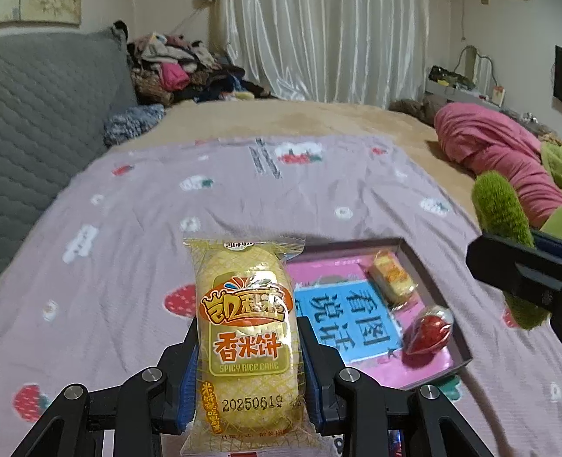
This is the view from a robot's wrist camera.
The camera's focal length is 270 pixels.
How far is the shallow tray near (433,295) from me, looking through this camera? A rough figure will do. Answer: The depth is 33 centimeters.
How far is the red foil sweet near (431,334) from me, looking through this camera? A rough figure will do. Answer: The depth is 25 centimeters.
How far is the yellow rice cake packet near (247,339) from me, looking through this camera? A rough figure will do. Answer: The depth is 9 centimeters.
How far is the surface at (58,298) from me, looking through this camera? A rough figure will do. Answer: The depth is 29 centimeters.
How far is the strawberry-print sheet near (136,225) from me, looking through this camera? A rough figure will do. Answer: The depth is 43 centimeters.
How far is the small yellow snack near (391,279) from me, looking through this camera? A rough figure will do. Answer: The depth is 33 centimeters.
